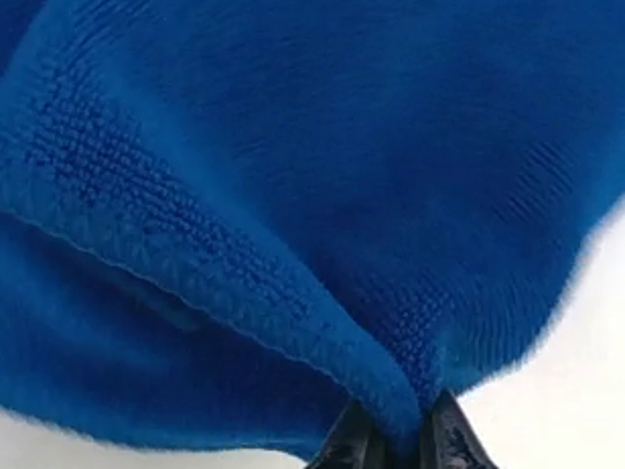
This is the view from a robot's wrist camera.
* **true distance pixel 339,275 to pixel 512,137 (centimetres):** 4.4
* **distance camera to pixel 508,212 (centimetres):** 14.8
* **sensor-to-pixel 512,137 distance (centimetres):** 15.5
* **pixel 583,106 range from camera (centimetres):** 16.0
* **straight-line distance pixel 427,143 to pixel 583,106 (centimetres):** 3.2
* **additional distance pixel 23,346 beyond pixel 339,275 (centimetres):** 2.1
